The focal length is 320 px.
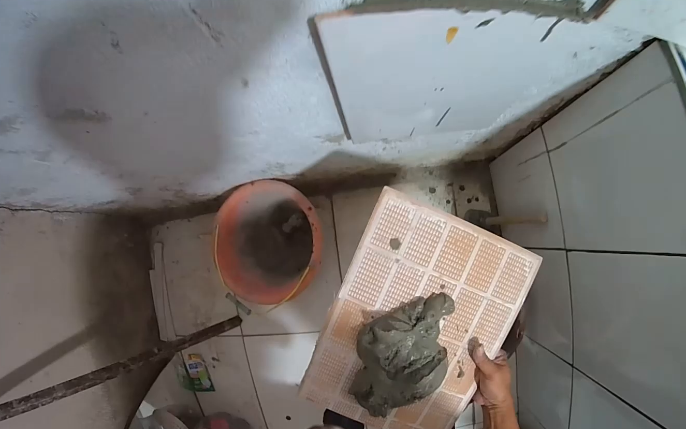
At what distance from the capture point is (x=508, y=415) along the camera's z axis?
13.83 inches

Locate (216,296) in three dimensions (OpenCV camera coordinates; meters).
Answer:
(-0.426, 0.263, 0.985)

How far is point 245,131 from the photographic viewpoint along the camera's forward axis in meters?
0.458

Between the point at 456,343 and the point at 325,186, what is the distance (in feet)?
1.953

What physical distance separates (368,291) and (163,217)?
858 mm

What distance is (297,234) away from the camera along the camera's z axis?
0.915 meters

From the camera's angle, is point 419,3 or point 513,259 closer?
point 419,3

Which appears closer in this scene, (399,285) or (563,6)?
(563,6)

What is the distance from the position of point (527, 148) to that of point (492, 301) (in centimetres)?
39.3

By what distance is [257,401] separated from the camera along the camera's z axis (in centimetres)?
92.6

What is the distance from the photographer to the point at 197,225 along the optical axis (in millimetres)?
985

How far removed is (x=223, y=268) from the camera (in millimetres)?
780

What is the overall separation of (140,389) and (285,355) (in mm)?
485

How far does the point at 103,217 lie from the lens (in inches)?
30.74

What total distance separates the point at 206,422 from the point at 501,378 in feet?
3.189

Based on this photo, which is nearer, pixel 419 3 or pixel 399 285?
pixel 419 3

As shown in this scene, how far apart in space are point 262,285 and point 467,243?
24.67 inches

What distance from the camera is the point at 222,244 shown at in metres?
0.789

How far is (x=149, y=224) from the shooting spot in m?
0.981

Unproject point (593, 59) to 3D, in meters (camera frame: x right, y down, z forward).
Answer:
(0.299, -0.202, 0.271)

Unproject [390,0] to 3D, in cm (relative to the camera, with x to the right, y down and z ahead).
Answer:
(3.1, -16.7, 20.7)
